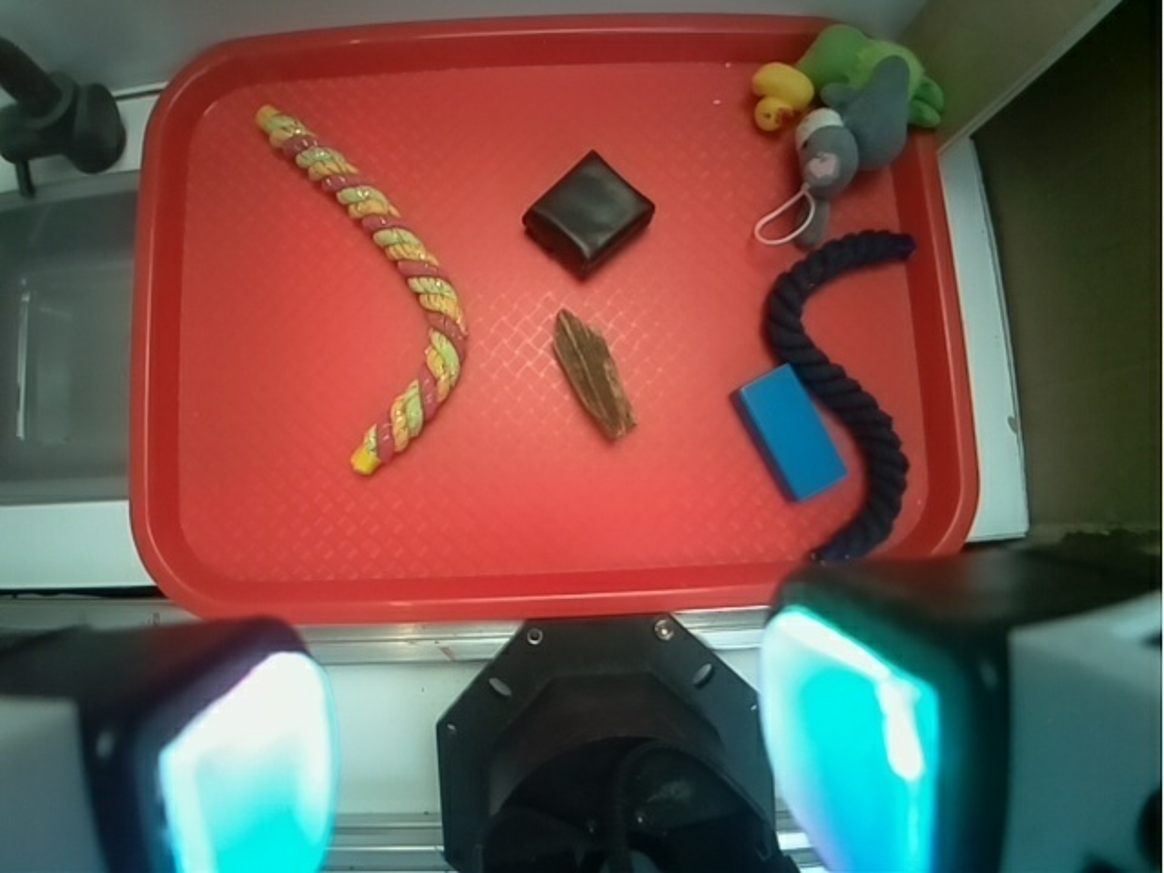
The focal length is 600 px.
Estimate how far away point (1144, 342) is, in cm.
23.1
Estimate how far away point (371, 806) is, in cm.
27.4
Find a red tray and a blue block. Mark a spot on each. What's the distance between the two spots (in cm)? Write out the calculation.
Red tray: at (546, 548), depth ≈ 28.6 cm
Blue block: at (792, 430), depth ≈ 28.5 cm
Gap across the image ≈ 13.0 cm
Depth gap = 28.6 - 28.5 = 0.1 cm
Total distance = √(gap across the image² + depth gap²) = √(13.0² + 0.1²) = 13.0 cm
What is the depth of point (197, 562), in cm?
27.8
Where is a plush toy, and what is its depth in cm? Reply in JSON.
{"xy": [853, 99], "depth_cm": 28.0}
